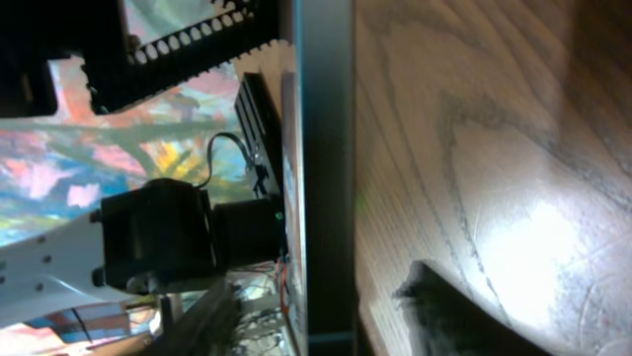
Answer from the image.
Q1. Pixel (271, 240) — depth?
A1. 29.6 centimeters

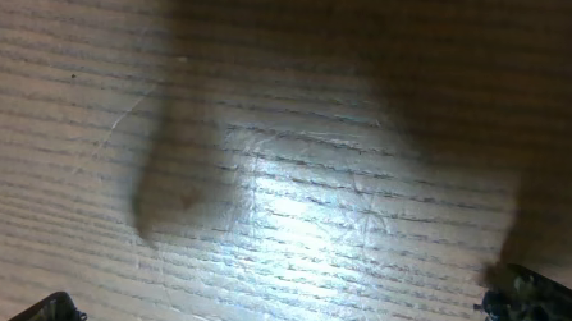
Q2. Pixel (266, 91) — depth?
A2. 9.0 centimeters

